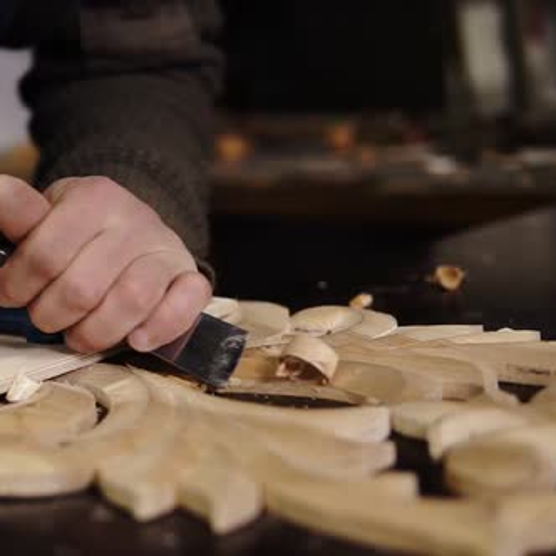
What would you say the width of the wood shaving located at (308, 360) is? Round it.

0.02 m

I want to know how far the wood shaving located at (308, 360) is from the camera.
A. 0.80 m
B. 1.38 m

A

